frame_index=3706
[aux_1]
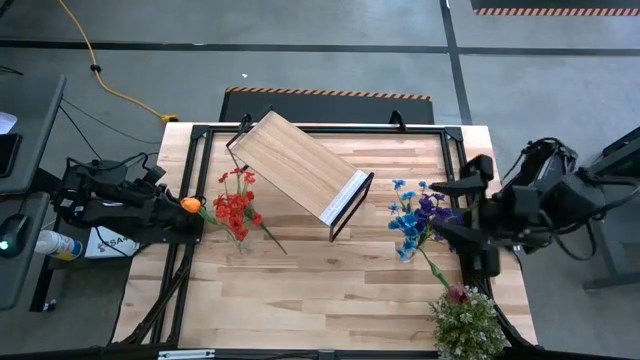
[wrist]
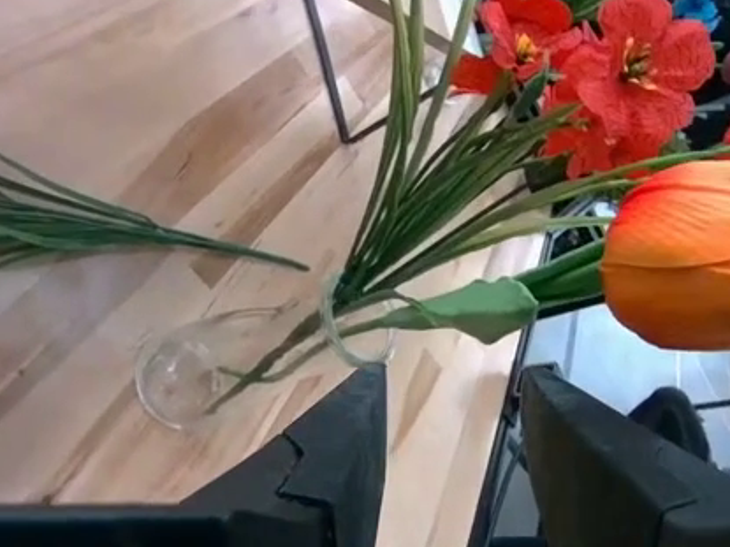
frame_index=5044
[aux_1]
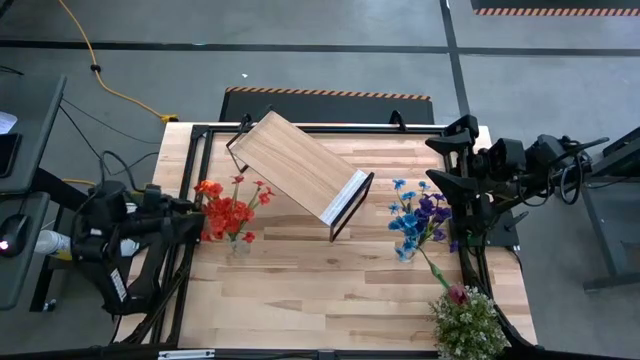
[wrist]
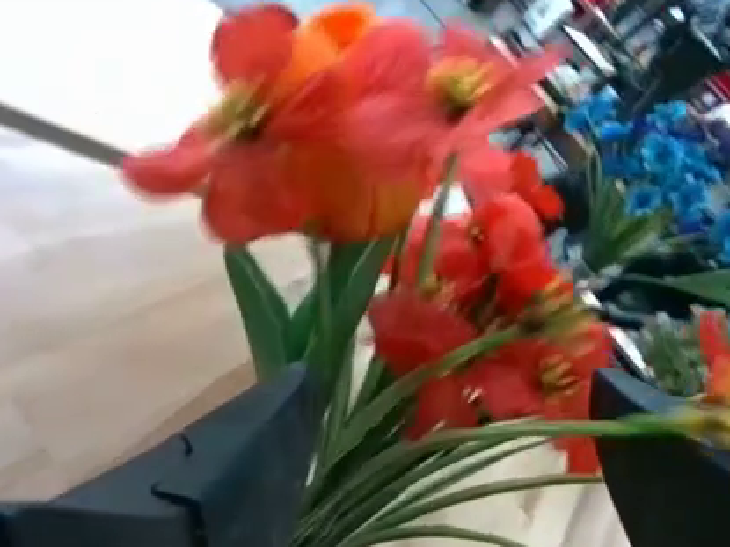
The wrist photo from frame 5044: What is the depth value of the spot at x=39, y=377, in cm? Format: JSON {"result_cm": 34.5}
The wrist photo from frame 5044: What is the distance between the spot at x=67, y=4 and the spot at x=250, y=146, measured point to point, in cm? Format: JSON {"result_cm": 27.0}
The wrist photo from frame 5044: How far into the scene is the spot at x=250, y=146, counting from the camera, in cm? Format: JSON {"result_cm": 11.8}
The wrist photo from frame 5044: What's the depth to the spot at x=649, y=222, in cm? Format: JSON {"result_cm": 52.5}
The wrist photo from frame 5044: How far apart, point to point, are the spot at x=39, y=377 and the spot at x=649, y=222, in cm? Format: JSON {"result_cm": 50.8}
